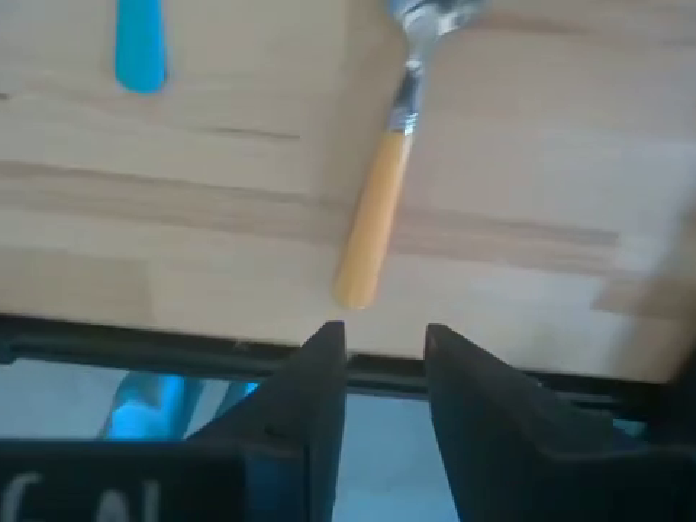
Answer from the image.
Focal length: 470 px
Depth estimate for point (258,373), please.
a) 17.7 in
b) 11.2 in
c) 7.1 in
b
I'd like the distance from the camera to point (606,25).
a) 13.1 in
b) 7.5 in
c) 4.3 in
b
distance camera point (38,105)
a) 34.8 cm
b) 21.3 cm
b
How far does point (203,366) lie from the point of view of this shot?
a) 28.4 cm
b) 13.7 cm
a
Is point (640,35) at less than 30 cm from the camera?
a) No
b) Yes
b
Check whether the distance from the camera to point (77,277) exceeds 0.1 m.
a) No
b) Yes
b
